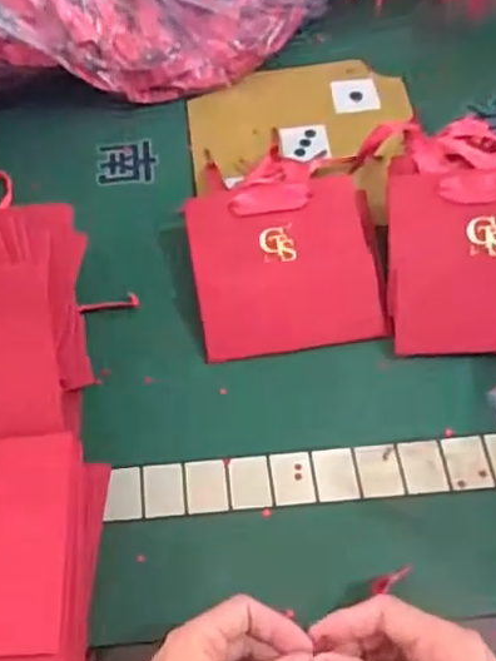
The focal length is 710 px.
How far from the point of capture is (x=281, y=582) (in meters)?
0.482

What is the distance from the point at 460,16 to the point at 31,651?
668 mm

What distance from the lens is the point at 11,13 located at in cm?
61.7

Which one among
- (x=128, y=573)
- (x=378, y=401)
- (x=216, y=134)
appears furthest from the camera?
(x=216, y=134)

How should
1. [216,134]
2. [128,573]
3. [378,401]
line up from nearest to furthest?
1. [128,573]
2. [378,401]
3. [216,134]

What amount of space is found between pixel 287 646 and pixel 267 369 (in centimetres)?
23.8

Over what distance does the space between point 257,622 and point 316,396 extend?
21.8 centimetres

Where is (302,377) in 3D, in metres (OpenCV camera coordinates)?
(0.042, 0.038, 0.563)

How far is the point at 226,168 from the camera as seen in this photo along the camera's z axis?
665 mm

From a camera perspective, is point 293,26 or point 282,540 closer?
point 282,540

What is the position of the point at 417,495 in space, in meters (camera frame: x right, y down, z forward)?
(0.117, 0.116, 0.501)

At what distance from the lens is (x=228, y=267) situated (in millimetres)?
575

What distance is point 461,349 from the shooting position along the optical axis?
543 millimetres

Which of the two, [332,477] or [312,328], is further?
[312,328]

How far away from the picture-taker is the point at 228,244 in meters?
0.579

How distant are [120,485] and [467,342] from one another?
0.276 m

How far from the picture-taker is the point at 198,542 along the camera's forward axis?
0.484 meters

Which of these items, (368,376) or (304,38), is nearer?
(368,376)

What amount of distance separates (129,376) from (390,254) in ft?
0.743

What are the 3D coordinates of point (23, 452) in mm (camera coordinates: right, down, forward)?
(-147, 80, 445)

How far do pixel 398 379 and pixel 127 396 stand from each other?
8.28 inches

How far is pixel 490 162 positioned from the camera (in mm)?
584

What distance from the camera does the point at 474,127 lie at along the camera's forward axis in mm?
621
